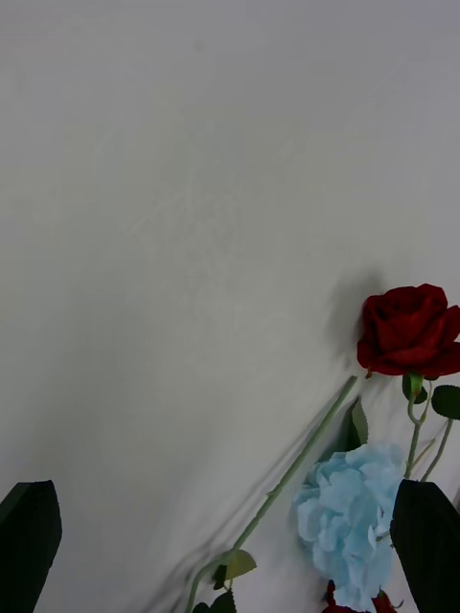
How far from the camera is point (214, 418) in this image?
288 millimetres

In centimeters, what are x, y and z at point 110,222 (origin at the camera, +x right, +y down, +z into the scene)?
(-6.6, -4.8, 21.3)

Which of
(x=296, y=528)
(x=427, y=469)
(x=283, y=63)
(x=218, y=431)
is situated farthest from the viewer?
(x=427, y=469)

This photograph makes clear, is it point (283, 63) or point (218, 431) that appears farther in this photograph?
point (218, 431)

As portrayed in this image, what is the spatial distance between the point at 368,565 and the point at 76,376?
30.4cm

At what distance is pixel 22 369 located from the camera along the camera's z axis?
0.667 ft

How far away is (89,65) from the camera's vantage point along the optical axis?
18.9 centimetres

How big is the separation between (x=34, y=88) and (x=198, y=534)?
0.327 metres

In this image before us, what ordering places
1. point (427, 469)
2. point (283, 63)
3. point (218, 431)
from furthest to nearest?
point (427, 469) → point (218, 431) → point (283, 63)

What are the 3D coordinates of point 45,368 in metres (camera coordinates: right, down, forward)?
(-0.102, 0.035, 0.210)

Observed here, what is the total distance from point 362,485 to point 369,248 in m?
0.217

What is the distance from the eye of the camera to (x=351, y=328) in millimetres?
360

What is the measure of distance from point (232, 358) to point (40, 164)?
17.7 cm

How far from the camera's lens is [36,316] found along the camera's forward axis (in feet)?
0.661

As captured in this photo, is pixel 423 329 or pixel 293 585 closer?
pixel 423 329

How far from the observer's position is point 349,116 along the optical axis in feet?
0.979

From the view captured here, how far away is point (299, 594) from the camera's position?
41.5 centimetres

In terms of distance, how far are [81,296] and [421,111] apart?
0.346m

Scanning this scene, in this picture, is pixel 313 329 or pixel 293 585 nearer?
pixel 313 329

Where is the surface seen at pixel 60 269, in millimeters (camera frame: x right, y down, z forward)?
(-91, -20, 203)

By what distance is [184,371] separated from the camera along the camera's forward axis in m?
0.263

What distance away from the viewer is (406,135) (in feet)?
1.128
